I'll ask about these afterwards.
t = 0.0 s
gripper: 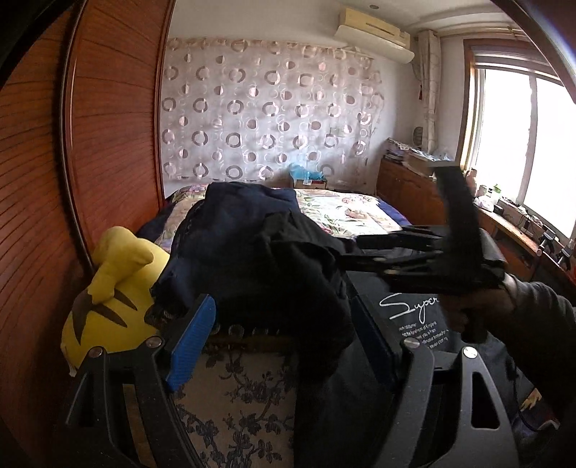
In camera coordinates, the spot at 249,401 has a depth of 166 mm.
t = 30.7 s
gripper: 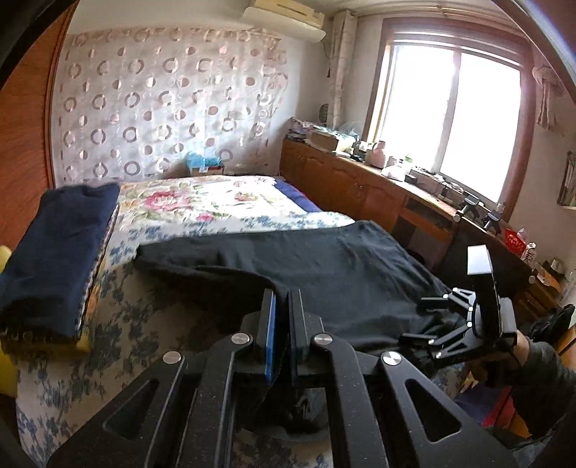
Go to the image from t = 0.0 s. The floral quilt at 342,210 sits 1312 mm from the camera.
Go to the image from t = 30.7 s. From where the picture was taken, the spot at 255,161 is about 2158 mm away.
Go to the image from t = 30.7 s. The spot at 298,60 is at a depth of 1702 mm.
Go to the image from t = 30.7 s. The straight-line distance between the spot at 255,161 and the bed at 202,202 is 1229 mm.
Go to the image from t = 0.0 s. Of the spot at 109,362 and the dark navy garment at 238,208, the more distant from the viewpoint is the dark navy garment at 238,208.
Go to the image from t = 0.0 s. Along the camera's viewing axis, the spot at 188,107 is 1538 mm out.
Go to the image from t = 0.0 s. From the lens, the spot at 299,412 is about 157 mm away.
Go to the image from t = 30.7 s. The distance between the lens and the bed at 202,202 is 1103 mm.
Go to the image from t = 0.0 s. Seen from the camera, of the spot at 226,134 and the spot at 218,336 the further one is the spot at 226,134.
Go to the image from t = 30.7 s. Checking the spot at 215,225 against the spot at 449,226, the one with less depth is the spot at 215,225.
